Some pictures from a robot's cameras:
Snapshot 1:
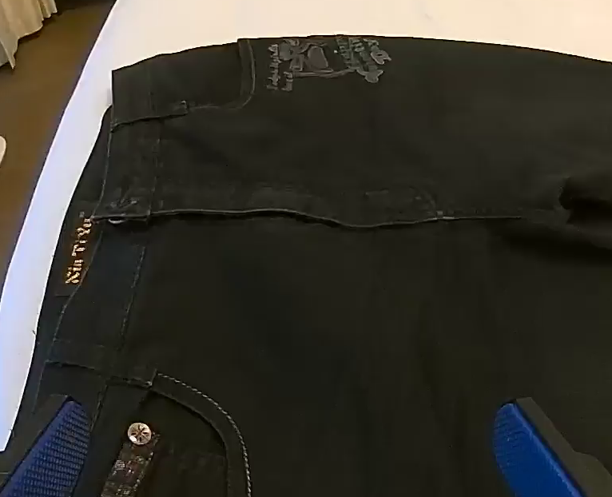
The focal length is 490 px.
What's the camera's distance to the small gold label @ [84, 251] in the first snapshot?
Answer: Along the camera's viewing axis, the small gold label @ [84, 251] in the first snapshot is 26.4 centimetres out.
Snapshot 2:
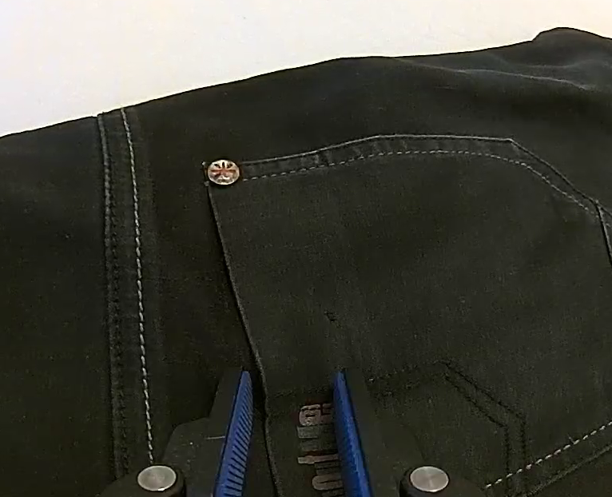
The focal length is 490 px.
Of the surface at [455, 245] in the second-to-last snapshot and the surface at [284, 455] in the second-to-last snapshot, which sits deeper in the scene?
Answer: Comparing the surface at [284, 455] in the second-to-last snapshot and the surface at [455, 245] in the second-to-last snapshot, the more distant object is the surface at [455, 245] in the second-to-last snapshot.
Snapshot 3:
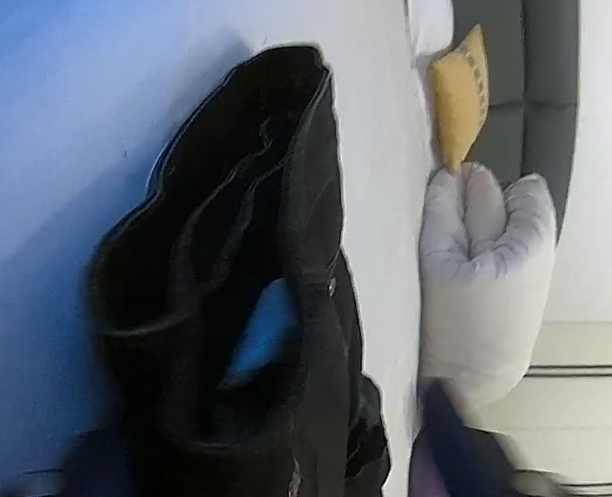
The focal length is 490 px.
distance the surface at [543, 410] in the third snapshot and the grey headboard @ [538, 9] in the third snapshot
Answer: Taking depth into account, the surface at [543, 410] in the third snapshot and the grey headboard @ [538, 9] in the third snapshot are 214.5 centimetres apart.
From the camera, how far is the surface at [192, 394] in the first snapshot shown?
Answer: From the lens, the surface at [192, 394] in the first snapshot shown is about 21.4 centimetres away.
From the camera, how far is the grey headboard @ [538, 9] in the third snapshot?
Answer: The grey headboard @ [538, 9] in the third snapshot is at a depth of 158.7 centimetres.
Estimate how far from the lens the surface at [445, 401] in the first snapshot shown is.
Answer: The surface at [445, 401] in the first snapshot shown lies at roughly 21.9 centimetres from the camera.
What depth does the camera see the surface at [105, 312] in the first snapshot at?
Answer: In camera coordinates, the surface at [105, 312] in the first snapshot has a depth of 23.6 centimetres.
